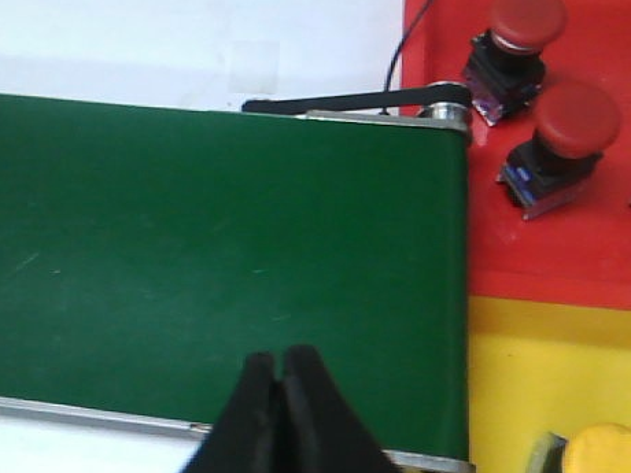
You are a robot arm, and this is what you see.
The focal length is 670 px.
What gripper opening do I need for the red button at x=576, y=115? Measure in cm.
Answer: Just about 3.6 centimetres.
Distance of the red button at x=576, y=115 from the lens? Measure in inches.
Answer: Close to 12.2 inches.
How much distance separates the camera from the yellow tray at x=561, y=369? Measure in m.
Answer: I'd estimate 0.339 metres.
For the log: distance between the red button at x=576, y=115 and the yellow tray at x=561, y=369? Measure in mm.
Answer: Straight line: 125 millimetres.
